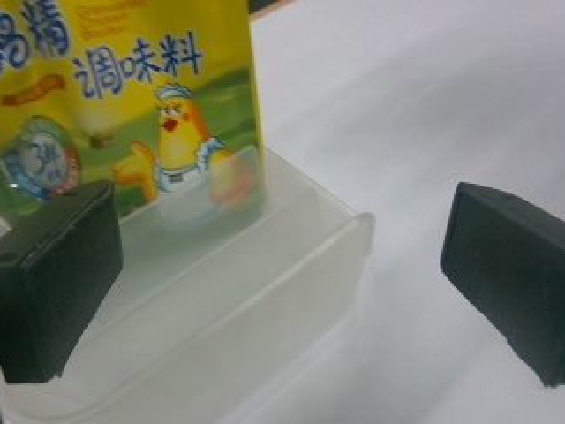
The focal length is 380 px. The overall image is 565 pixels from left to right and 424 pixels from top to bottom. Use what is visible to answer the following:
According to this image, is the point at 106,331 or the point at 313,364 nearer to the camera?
the point at 313,364

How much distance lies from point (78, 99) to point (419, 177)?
21.2cm

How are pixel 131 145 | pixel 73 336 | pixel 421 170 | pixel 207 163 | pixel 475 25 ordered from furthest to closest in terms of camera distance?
1. pixel 475 25
2. pixel 421 170
3. pixel 207 163
4. pixel 131 145
5. pixel 73 336

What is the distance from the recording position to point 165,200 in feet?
0.64

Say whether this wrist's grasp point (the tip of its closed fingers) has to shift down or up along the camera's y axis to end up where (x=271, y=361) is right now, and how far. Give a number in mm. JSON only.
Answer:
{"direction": "down", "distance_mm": 79}

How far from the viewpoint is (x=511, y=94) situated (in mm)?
320

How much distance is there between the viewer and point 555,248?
0.07 metres

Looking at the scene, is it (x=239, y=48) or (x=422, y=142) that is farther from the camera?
(x=422, y=142)

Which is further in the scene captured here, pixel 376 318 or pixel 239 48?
pixel 376 318

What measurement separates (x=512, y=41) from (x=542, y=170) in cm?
18.7

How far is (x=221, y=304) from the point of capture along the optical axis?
0.715ft

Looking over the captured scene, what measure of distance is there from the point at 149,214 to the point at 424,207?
168 millimetres

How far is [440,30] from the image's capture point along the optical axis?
413mm

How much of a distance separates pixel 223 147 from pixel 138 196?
0.05 metres

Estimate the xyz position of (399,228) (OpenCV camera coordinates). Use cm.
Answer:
(7.1, 1.0, 24.0)

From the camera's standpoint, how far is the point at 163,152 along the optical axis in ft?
0.61

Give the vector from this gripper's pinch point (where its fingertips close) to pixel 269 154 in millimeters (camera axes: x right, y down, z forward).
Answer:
(-5, -28, 111)

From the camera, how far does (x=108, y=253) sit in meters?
0.09

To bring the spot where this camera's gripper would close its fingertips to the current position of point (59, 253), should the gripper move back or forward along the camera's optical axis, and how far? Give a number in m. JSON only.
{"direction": "back", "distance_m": 0.038}

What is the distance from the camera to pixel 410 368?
0.18 metres

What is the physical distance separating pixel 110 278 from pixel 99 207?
18mm

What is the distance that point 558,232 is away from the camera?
0.251 feet

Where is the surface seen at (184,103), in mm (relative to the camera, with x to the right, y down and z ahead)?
(-48, -53, 186)

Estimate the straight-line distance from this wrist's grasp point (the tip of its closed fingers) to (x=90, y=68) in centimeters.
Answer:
10.3

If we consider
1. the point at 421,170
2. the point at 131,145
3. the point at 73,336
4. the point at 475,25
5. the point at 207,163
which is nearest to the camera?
the point at 73,336

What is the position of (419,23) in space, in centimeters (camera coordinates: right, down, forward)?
(14.9, -20.7, 43.0)

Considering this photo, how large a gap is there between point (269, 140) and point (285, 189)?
104 millimetres
